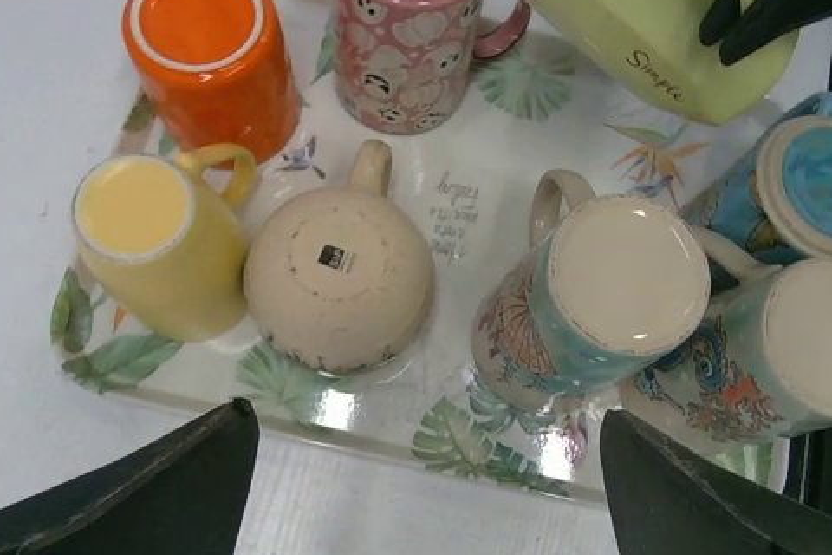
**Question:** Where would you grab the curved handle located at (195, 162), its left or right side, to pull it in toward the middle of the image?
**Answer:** Right

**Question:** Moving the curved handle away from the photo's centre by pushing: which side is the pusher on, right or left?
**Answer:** Right

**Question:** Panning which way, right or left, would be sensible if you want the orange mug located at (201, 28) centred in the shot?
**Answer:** Left

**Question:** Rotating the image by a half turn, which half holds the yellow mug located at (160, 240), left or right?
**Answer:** Right

